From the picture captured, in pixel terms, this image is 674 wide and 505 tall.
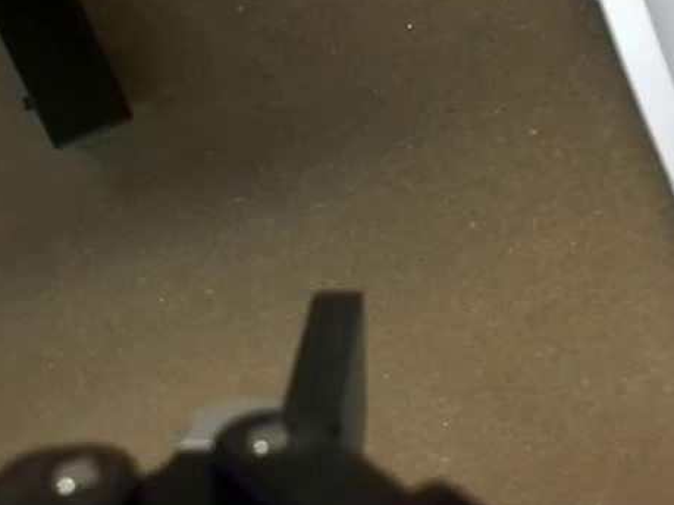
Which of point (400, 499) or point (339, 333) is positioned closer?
point (400, 499)

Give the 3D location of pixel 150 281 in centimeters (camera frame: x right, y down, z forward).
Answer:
(-16.8, 2.5, 101.1)

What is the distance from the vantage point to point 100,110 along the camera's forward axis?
3.030 ft

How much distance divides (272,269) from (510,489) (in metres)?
0.324

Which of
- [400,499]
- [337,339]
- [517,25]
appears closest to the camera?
[400,499]

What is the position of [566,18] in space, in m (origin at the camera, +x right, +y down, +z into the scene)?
(0.204, -0.209, 0.938)

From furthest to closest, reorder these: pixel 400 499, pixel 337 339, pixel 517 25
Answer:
pixel 517 25 → pixel 337 339 → pixel 400 499

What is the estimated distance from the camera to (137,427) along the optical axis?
1.051 metres

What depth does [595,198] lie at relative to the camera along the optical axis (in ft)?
3.224

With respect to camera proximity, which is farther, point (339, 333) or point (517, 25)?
point (517, 25)

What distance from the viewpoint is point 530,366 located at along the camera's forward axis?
1.030 meters

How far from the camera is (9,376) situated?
1.041m

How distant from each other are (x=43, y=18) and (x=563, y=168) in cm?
46.6

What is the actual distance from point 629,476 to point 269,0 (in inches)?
22.77

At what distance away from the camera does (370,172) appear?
97.7 centimetres

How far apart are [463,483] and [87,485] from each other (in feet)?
3.242

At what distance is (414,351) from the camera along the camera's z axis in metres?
1.026

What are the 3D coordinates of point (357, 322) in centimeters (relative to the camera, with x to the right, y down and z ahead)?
(0.3, 0.9, 14.7)

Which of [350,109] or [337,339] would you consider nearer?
[337,339]

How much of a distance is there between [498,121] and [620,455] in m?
0.361

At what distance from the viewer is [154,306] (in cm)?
101.7

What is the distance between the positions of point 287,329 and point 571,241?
27.9 cm

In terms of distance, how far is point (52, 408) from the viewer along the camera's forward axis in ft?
3.438
